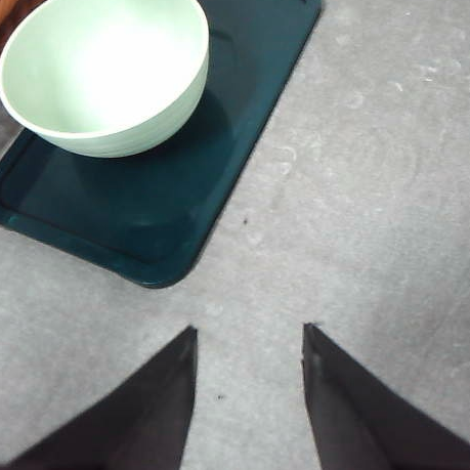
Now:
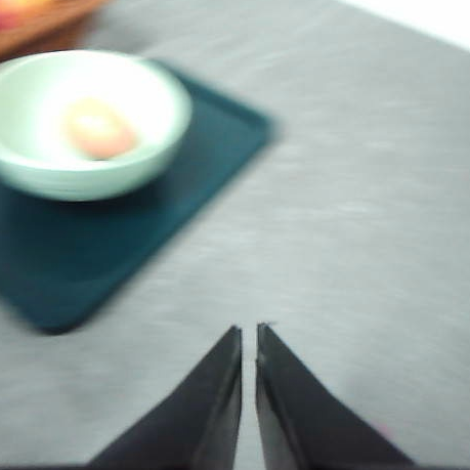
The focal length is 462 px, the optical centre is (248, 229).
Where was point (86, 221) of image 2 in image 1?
[159, 165]
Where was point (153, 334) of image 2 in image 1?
[256, 266]
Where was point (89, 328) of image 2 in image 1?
[195, 273]
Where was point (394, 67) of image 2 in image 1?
out of view
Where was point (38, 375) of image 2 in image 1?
[164, 327]
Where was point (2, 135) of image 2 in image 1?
[52, 100]
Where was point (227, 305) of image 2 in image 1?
[322, 219]
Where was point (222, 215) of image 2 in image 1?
[293, 119]
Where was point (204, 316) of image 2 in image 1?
[301, 237]
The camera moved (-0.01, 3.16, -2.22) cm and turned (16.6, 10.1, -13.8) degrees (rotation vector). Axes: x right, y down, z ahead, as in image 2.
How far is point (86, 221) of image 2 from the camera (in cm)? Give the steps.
In image 1: (159, 165)
Lens distortion: small
With the camera's turn undone = (159, 165) rotated by (-16.6, -10.1, 13.8) degrees = (74, 268)
Parallax in y = 268 − 221 = 47 px
Pixels from centre = 268 − 229 = 39 px
Depth = (focal length × move down − pixels from centre × move ahead) / parallax = (462 × 3.16 − 39 × (-2.22)) / 47 = (1459.92 − (-86.58)) / 47 = 1546.5 / 47 = 32.9 cm
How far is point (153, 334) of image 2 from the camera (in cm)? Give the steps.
In image 1: (256, 266)
Lens distortion: small
With the camera's turn undone = (256, 266) rotated by (-16.6, -10.1, 13.8) degrees = (145, 399)
Parallax in y = 399 − 334 = 65 px
Pixels from centre = 399 − 229 = 170 px
Depth = (focal length × move down − pixels from centre × move ahead) / parallax = (462 × 3.16 − 170 × (-2.22)) / 65 = (1459.92 − (-377.4)) / 65 = 1837.32 / 65 = 28.3 cm
